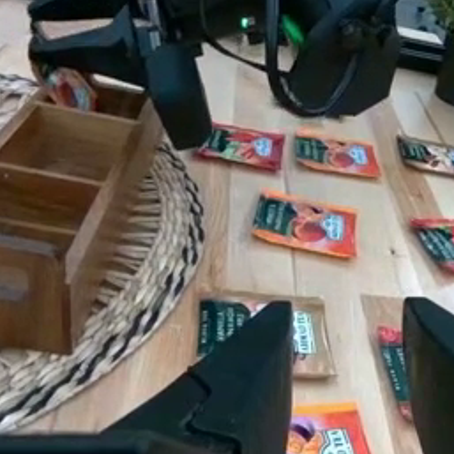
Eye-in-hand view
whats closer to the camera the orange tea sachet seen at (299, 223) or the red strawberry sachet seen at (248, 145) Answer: In this photo, of the orange tea sachet seen at (299, 223) and the red strawberry sachet seen at (248, 145), the one closer to the camera is the orange tea sachet.
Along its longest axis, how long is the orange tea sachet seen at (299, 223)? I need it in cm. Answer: The true length of the orange tea sachet seen at (299, 223), not its pixel size, is 7.6 cm.
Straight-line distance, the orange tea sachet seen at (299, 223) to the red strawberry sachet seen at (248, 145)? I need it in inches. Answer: Measured in 3D, the distance from the orange tea sachet seen at (299, 223) to the red strawberry sachet seen at (248, 145) is 4.2 in.
